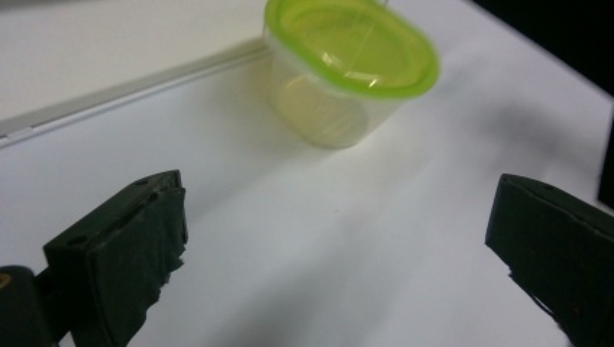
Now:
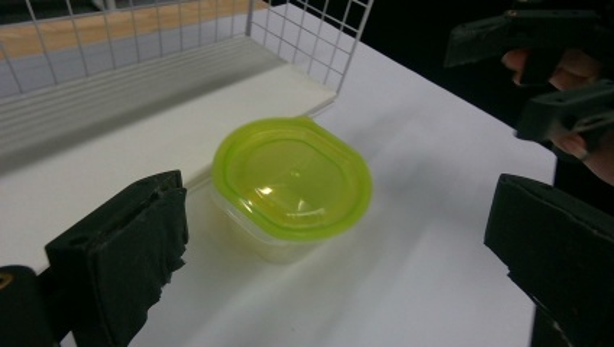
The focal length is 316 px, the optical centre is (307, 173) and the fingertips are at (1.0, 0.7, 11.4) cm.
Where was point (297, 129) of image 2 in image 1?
[356, 0]
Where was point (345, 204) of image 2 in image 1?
[406, 75]
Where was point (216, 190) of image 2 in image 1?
[271, 32]
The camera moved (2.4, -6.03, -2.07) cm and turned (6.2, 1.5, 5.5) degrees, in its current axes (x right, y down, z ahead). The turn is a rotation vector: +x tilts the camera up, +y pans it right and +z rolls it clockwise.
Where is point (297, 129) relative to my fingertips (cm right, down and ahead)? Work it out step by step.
In image 1: (356, 0)
Lens distortion: small
With the camera's turn undone = (356, 0) rotated by (-6.2, -1.5, -5.5) degrees = (331, 39)
Disparity in y = 39 − 129 = -90 px
Pixels from centre = 39 − 173 = -134 px
Depth = (focal length × move down − pixels from centre × move ahead) ÷ disparity = (316 × (-6.03) − (-134) × (-2.07)) ÷ (-90) = (-1905.48 − 277.38) ÷ (-90) = -2182.86 ÷ (-90) = 24.3 cm
Right of the camera = (x − centre x) × depth ÷ focal length = (297 − 307) × 24.3 ÷ 316 = -0.8 cm
Down from the camera = (y − centre y) × depth ÷ focal length = (129 − 173) × 24.3 ÷ 316 = -3.4 cm
Offset = (right, down, depth) − fingertips = (-0.8, -3.4, 24.3) − (1.0, 0.7, 11.4) = (-1.8, -4.1, 12.9) cm
Between the fingers? no
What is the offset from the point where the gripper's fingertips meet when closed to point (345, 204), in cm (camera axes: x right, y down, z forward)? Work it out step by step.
In image 1: (406, 75)
Lens distortion: small
With the camera's turn undone = (406, 75) rotated by (-6.2, -1.5, -5.5) degrees = (386, 104)
Disparity in y = 104 − 204 = -100 px
Pixels from centre = 104 − 173 = -69 px
Depth = (focal length × move down − pixels from centre × move ahead) ÷ disparity = (316 × (-6.03) − (-69) × (-2.07)) ÷ (-100) = (-1905.48 − 142.83) ÷ (-100) = -2048.31 ÷ (-100) = 20.5 cm
Right of the camera = (x − centre x) × depth ÷ focal length = (345 − 307) × 20.5 ÷ 316 = 2.5 cm
Down from the camera = (y − centre y) × depth ÷ focal length = (204 − 173) × 20.5 ÷ 316 = 2.0 cm
Offset = (right, down, depth) − fingertips = (2.5, 2.0, 20.5) − (1.0, 0.7, 11.4) = (1.5, 1.3, 9.1) cm
Between the fingers? no
